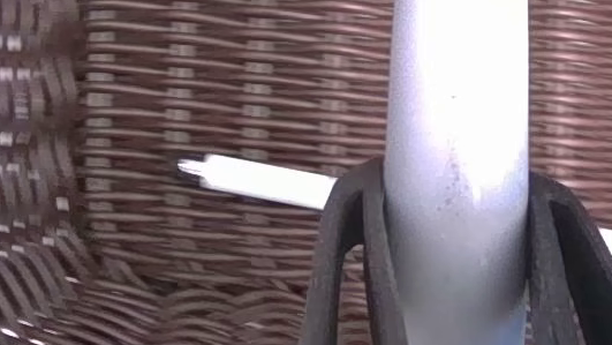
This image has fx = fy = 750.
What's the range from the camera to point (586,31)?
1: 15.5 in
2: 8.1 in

2

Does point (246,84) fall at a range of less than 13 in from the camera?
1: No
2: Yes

2

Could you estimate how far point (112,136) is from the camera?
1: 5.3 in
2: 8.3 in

2

